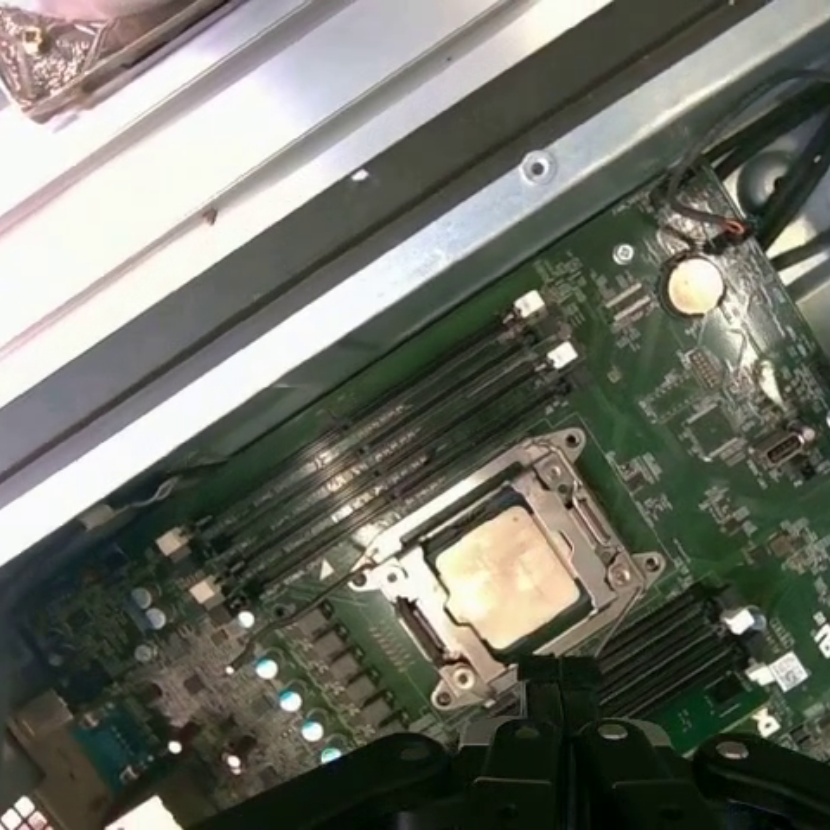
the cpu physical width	1.7 inches.
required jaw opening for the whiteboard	Not in the image.
